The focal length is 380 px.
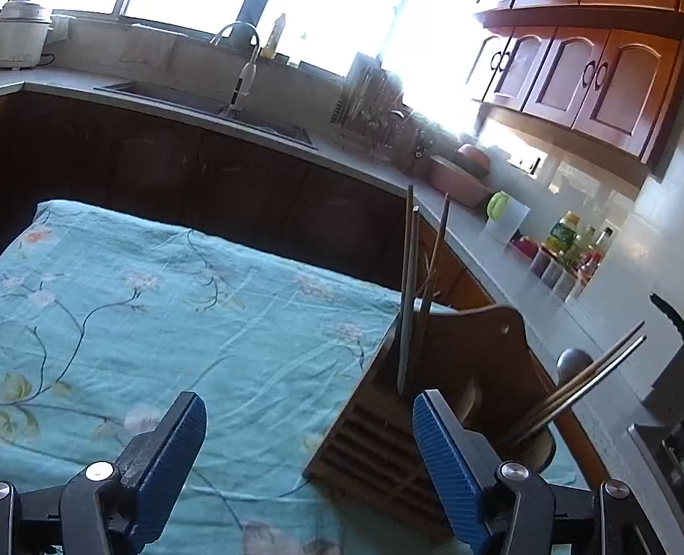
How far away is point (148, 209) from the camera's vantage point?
1.161 metres

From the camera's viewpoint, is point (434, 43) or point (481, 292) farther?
point (434, 43)

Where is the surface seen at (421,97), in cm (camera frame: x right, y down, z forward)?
(42.9, -94.0, 182.2)

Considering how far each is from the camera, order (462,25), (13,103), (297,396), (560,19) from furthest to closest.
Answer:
(462,25) → (560,19) → (13,103) → (297,396)

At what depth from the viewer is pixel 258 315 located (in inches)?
17.10

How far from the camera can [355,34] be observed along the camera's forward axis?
1615 millimetres

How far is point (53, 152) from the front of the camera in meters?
0.970

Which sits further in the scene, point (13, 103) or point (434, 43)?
point (434, 43)

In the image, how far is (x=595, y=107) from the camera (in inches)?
34.58

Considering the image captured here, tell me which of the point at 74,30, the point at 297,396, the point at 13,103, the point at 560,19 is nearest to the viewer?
the point at 297,396

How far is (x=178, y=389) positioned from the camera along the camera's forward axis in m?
0.297

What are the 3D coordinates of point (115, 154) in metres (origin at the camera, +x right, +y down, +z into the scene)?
(-0.724, -0.413, 1.040)

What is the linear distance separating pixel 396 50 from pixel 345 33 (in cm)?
27.7

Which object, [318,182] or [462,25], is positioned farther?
[462,25]

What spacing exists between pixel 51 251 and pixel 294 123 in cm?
139.6

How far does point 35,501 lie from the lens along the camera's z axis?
0.174 ft

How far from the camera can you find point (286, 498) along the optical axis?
25.4 cm

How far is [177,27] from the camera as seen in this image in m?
1.414

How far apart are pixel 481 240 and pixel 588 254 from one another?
381 millimetres

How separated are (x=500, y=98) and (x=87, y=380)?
64.01 inches

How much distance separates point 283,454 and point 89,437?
15.6 cm

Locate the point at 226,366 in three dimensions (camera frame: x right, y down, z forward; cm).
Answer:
(-10.9, 8.4, 34.6)

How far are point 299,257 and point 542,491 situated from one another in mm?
1311
